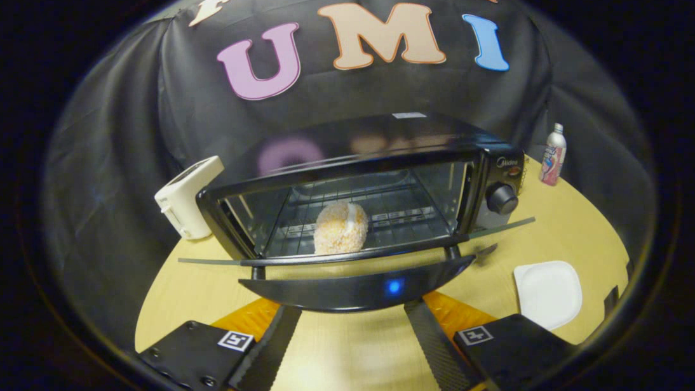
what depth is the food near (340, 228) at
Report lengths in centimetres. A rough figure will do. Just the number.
20
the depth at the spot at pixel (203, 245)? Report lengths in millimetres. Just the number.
383
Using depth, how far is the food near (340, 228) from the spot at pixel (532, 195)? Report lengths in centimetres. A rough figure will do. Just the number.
51
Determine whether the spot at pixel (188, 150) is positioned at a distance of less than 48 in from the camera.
Yep
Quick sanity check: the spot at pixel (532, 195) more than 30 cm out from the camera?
Yep
